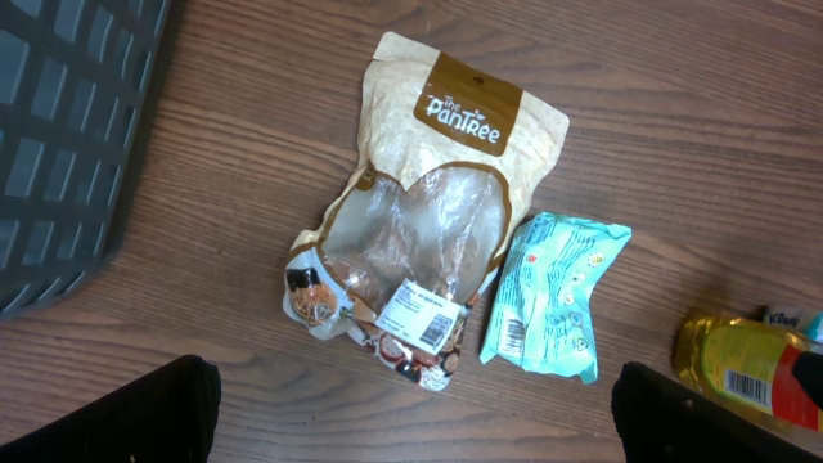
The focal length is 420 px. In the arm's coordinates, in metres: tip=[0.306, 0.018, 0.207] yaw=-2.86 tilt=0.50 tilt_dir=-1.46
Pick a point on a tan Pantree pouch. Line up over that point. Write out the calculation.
Tan Pantree pouch: pixel (390, 270)
Spot straight below the gripper: (384, 293)
Offset right in the image ≈ 0.003 m
Offset up in the image ≈ 0.015 m
Image right, in the arm's axes = (cos(yaw), sin(yaw)) = (cos(-2.86), sin(-2.86)) = (-0.961, -0.278)
Image up, in the arm's axes = (-sin(yaw), cos(yaw)) = (0.278, -0.961)
Move = offset right × image right + offset up × image up = 0.003 × (-0.961, -0.278) + 0.015 × (0.278, -0.961) = (0.001, -0.015) m
New position = tip + move = (0.306, 0.018) + (0.001, -0.015) = (0.307, 0.003) m
Distance to move = √(0.001² + (-0.015)²) = 0.015 m
Lined up already (within 0.02 m)? 0.015 < 0.02, so yes
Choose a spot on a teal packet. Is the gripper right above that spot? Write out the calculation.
Teal packet: pixel (567, 248)
Spot straight below the gripper: (384, 293)
Offset right in the image ≈ 0.125 m
Offset up in the image ≈ 0.032 m
Image right, in the arm's axes = (cos(yaw), sin(yaw)) = (cos(-2.86), sin(-2.86)) = (-0.961, -0.278)
Image up, in the arm's axes = (-sin(yaw), cos(yaw)) = (0.278, -0.961)
Move = offset right × image right + offset up × image up = 0.125 × (-0.961, -0.278) + 0.032 × (0.278, -0.961) = (-0.111, -0.066) m
New position = tip + move = (0.306, 0.018) + (-0.111, -0.066) = (0.195, -0.048) m
Distance to move = √((-0.111)² + (-0.066)²) = 0.129 m
Lined up (within 0.02 m)? 0.129 ≥ 0.02, so no
